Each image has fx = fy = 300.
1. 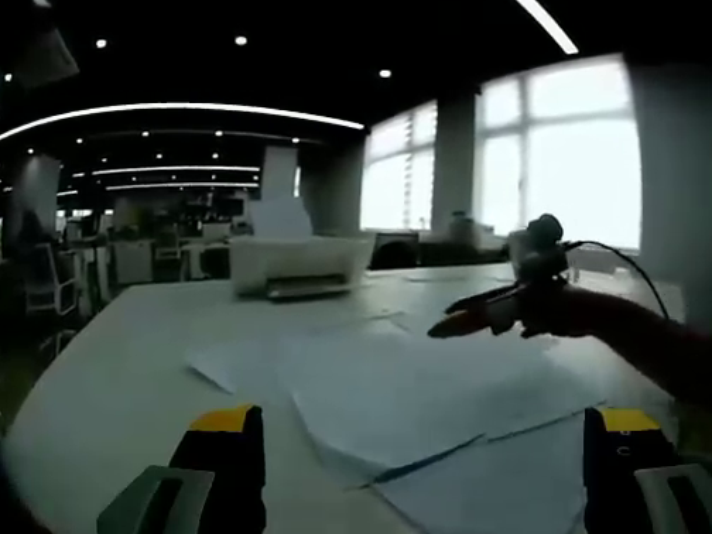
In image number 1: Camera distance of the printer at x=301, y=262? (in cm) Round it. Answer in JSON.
{"estimate_cm": 85}

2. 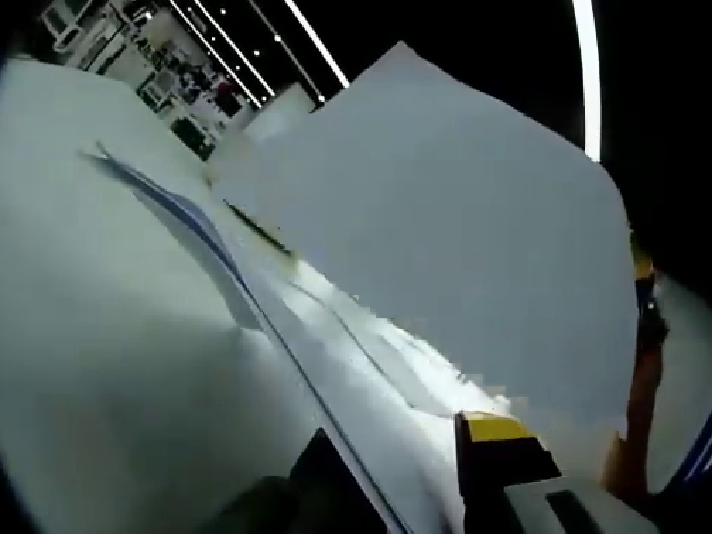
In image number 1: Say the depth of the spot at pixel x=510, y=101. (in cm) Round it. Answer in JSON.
{"estimate_cm": 246}

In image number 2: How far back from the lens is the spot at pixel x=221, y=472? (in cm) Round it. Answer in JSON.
{"estimate_cm": 10}

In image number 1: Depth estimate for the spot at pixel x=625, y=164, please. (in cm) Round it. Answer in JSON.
{"estimate_cm": 151}

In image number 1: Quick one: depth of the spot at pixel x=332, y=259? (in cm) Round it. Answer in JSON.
{"estimate_cm": 89}

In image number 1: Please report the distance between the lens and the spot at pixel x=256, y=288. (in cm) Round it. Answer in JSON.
{"estimate_cm": 81}

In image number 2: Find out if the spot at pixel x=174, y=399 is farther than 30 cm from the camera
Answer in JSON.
{"estimate": false}

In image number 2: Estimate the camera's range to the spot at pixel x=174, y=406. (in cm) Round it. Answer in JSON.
{"estimate_cm": 11}

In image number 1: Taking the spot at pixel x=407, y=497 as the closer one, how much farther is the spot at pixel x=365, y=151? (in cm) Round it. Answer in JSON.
{"estimate_cm": 477}

